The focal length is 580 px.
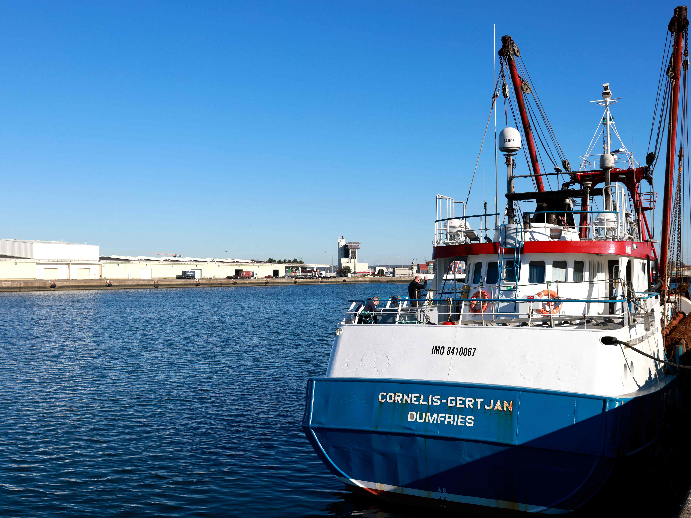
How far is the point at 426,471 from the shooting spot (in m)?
10.4

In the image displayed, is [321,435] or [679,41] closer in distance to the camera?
[321,435]

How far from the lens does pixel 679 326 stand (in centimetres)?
2012

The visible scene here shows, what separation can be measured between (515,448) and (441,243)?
699 cm

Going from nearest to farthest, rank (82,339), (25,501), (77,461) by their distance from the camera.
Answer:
(25,501) < (77,461) < (82,339)

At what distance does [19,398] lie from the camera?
22.0 metres

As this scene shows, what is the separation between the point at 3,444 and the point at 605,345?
15.9 m

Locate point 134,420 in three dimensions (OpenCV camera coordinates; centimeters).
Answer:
(-688, 529, 1900)

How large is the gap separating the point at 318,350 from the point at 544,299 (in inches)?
939

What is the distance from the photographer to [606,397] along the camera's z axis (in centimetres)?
958

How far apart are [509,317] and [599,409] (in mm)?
3600

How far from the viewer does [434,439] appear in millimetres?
10109

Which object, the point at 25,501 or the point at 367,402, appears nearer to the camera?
the point at 367,402

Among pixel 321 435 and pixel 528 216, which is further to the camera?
pixel 528 216

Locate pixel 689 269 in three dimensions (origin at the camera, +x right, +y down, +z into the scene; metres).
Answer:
(28.21, 0.88, 47.74)

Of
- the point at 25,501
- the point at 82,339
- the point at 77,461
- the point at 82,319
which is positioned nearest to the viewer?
the point at 25,501

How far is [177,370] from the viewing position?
91.4ft

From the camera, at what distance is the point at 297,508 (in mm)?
12430

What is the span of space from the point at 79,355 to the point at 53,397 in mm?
11167

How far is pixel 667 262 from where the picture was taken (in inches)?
857

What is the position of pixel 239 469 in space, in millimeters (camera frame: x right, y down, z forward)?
(-2633, 5250, 14493)

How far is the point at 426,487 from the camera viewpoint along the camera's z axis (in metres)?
10.5

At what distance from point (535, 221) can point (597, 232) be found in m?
3.02
